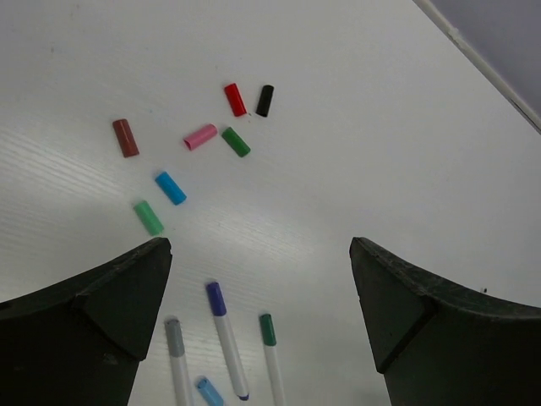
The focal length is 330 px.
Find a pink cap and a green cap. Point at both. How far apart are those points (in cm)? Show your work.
Pink cap: pixel (201, 135), depth ≈ 30.0 cm
Green cap: pixel (265, 320), depth ≈ 33.5 cm
Gap in the image plane ≈ 18.9 cm
Depth gap = 33.5 − 30.0 = 3.5 cm
Total distance = √(gap in the image plane² + depth gap²) = √(18.9² + 3.5²) = 19.2 cm
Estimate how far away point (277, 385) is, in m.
0.343
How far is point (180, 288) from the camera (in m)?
0.299
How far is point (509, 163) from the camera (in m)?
0.564
